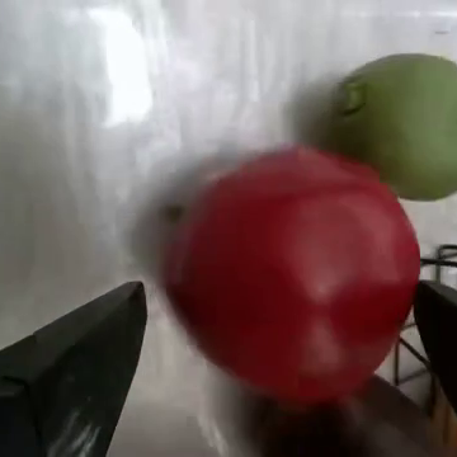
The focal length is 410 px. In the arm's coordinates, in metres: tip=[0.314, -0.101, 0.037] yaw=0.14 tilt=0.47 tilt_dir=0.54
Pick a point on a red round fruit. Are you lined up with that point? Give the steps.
Red round fruit: pixel (292, 265)
Going straight down, the gripper lands at: (282, 300)
Gap right in the picture ~ -0.006 m, after correcting for the viewing angle (in raw pixels, the point is right of the landing spot)
Gap up in the picture ~ 0.014 m
Picture right, in the arm's axes = (cos(yaw), sin(yaw)) = (cos(0.14), sin(0.14)) = (0.990, 0.140)
Picture up, in the arm's axes = (-sin(yaw), cos(yaw)) = (-0.140, 0.990)
Move = gap right * picture right + gap up * picture up = -0.006 * (0.990, 0.140) + 0.014 * (-0.140, 0.990) = (-0.008, 0.013) m
Target = tip + move = (0.314, -0.101) + (-0.008, 0.013) = (0.306, -0.088) m
Distance to move = sqrt((-0.008)**2 + 0.013**2) = 0.015 m
Lined up (within 0.02 m)? 0.015 < 0.02, so yes
